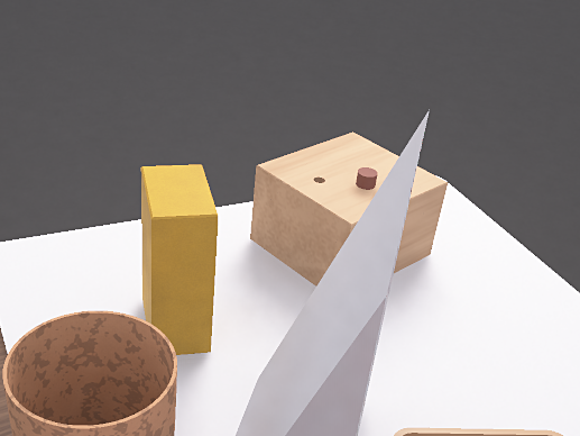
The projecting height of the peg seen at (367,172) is 0.8 cm.
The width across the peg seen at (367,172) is 1.1 cm.
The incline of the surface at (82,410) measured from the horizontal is 89 deg.
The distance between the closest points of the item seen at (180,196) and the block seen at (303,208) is 6.0 cm.
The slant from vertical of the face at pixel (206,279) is 0 deg.
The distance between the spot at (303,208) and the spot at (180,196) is 9.5 cm.
